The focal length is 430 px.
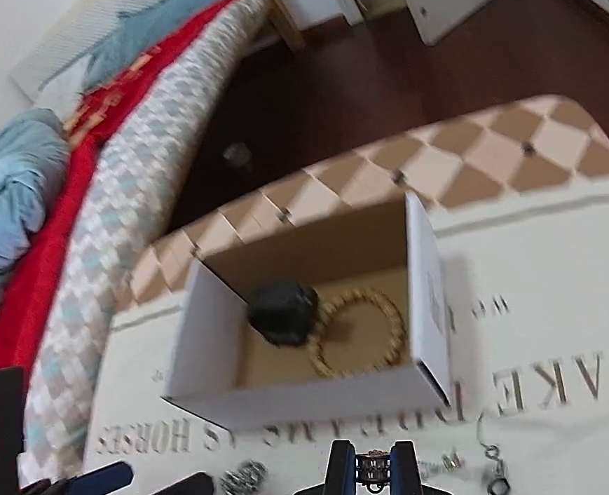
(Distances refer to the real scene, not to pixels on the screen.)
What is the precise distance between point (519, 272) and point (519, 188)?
8.3cm

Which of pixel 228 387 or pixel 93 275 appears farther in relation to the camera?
pixel 93 275

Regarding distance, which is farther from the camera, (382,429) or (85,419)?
(85,419)

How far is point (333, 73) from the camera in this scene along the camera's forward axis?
1667 millimetres

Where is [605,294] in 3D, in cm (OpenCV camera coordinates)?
(19.4, 2.2, 23.1)

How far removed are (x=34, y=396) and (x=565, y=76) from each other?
143.9 cm

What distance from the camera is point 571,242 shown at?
0.27m

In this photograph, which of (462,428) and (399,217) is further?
(399,217)

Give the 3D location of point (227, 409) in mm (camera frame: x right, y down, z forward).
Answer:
(-54, 105, 272)

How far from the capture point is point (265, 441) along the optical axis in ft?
0.96

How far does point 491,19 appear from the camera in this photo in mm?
1440

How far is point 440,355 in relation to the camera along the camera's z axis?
0.23 m

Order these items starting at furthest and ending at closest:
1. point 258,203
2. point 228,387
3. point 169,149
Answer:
point 169,149, point 258,203, point 228,387

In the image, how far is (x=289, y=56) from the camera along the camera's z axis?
204.0 centimetres

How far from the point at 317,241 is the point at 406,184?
0.12 m

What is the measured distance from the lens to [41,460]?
42.2 cm

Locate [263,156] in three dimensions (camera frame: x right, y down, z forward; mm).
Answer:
(-146, -322, 1489)

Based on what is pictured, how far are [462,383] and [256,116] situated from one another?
5.403 ft

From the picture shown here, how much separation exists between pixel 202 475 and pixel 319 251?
0.581 ft

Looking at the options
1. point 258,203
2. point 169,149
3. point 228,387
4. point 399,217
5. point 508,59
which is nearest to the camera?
point 399,217

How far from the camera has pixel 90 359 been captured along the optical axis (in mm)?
527

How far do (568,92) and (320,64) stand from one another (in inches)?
42.32

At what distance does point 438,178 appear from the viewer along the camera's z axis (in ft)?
1.20
